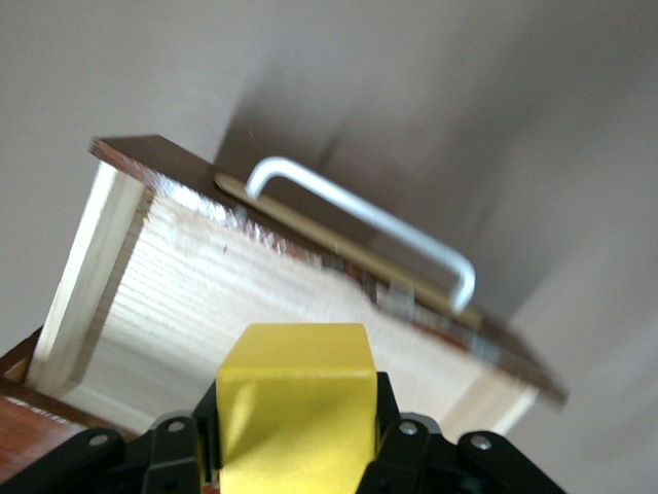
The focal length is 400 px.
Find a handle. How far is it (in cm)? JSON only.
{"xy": [272, 167], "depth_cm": 24.7}
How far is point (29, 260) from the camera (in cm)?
44.6
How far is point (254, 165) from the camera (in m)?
0.390
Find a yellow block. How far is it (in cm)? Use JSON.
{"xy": [298, 383], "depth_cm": 12.6}
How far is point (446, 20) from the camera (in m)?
0.335
